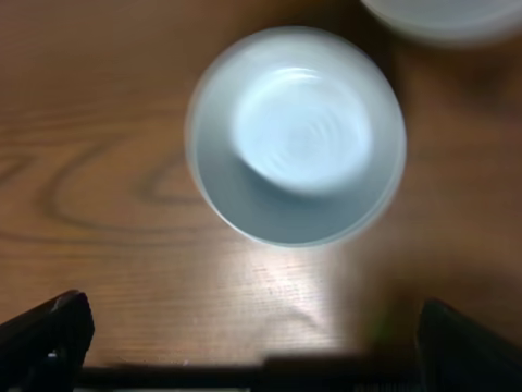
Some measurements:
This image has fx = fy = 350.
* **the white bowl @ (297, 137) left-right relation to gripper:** Right
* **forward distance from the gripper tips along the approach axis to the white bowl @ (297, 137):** 0.162 meters
